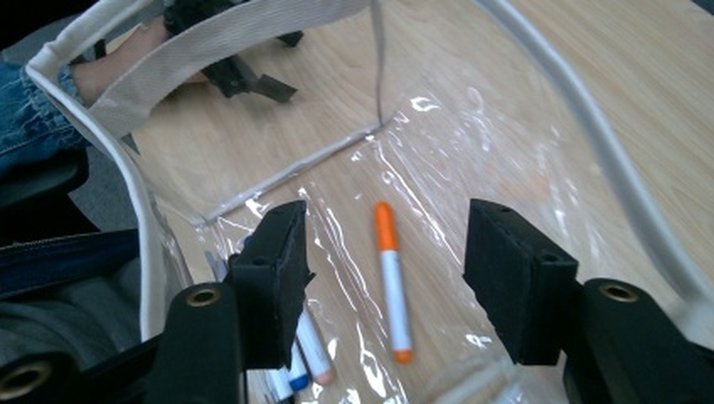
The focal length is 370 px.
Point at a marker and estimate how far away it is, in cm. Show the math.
Location: (399, 337)
Edge pixels: (381, 202), (404, 362)
Size in pixels = √((404 - 381)² + (362 - 202)²) = 162 px
Physical size ≈ 13.3 cm
Depth = focal length × physical size / size in pixels = 370 × 13.3 / 162 = 30.4 cm
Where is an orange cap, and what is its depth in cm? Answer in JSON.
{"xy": [383, 209], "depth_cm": 32.7}
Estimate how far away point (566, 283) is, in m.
0.070
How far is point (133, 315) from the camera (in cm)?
35.3
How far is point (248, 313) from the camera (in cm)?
7.2
